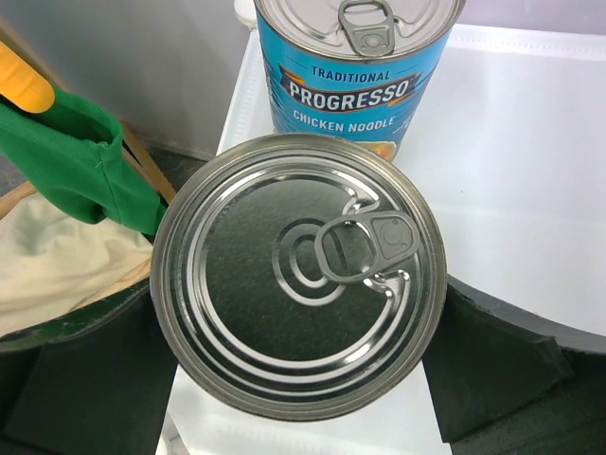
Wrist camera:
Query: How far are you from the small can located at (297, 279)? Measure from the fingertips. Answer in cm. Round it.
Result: 5 cm
